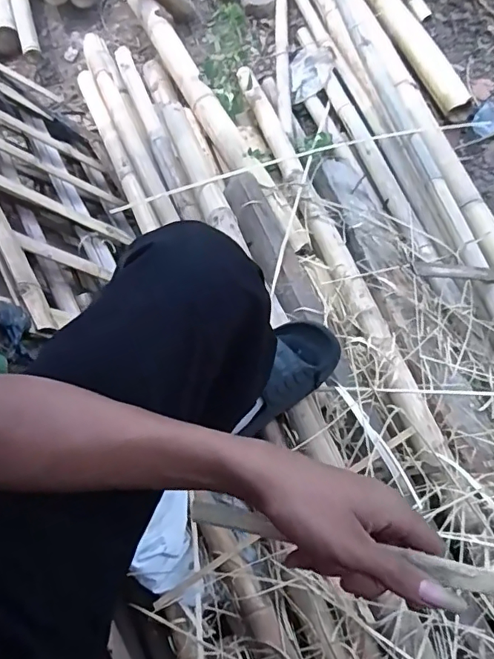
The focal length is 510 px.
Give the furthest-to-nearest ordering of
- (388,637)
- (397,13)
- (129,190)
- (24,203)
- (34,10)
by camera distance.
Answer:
(34,10) > (397,13) > (129,190) > (24,203) > (388,637)

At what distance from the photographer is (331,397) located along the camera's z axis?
2.601 feet

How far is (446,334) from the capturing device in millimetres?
944

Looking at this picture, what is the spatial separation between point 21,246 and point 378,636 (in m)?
0.712

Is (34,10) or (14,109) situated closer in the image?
(14,109)

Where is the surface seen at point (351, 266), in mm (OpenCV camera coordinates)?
(199, -121, 972)

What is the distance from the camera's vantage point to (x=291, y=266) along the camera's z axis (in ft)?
3.100

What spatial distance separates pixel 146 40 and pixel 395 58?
2.403 feet

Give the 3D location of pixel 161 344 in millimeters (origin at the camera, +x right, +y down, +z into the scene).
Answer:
(-67, 12, 399)

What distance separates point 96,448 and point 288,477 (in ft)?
0.413

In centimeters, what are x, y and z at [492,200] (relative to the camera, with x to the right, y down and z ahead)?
(62.4, -32.7, 129.5)

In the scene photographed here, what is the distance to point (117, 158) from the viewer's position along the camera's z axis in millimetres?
1101

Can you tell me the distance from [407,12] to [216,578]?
1.505m

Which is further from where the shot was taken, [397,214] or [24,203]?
[397,214]

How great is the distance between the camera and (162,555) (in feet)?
2.278

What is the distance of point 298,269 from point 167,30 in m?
0.917

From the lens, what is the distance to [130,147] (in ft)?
3.573

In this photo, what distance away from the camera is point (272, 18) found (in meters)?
1.491

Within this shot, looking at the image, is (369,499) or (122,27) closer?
(369,499)

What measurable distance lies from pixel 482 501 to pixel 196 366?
1.736 ft

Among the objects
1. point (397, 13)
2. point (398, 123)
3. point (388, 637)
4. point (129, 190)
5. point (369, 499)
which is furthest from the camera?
point (397, 13)

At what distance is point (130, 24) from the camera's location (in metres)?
1.587

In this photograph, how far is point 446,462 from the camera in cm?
74.1
